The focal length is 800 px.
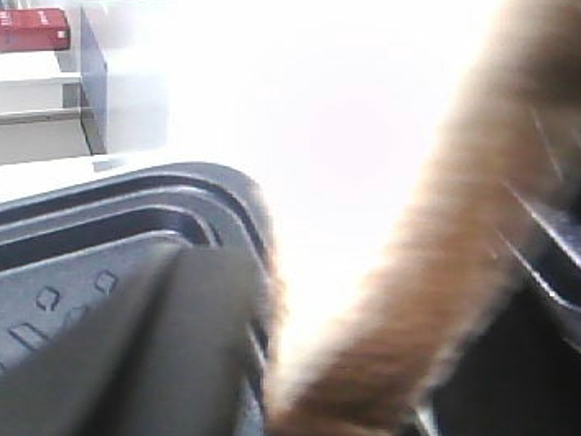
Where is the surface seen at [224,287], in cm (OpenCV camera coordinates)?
(-0.8, 0.9, 10.5)

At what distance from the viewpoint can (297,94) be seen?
0.452ft

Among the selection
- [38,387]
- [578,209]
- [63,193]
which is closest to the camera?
[38,387]

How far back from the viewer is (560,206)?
147 mm

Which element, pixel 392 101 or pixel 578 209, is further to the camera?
pixel 578 209

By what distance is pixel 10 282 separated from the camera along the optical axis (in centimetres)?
19.6

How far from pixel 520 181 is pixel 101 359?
5.1 centimetres

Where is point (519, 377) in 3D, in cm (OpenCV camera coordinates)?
(2.5, 1.8, 9.1)

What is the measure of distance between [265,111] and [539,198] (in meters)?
0.074

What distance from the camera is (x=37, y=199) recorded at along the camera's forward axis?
207mm

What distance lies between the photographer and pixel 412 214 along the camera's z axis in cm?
9.4

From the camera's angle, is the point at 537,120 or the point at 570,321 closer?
the point at 537,120

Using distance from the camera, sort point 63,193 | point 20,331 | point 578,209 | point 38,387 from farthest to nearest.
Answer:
1. point 63,193
2. point 20,331
3. point 578,209
4. point 38,387

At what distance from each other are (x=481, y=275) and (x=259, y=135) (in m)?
0.073

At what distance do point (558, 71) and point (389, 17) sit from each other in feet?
0.084

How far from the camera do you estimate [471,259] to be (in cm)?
9.4

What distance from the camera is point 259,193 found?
0.211m

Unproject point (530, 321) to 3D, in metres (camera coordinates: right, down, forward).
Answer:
(0.030, 0.013, 0.102)

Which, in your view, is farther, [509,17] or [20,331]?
[20,331]

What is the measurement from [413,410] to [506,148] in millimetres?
32

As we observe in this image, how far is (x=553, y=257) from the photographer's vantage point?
150 millimetres

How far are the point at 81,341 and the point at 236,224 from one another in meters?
0.115

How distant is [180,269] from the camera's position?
110 mm
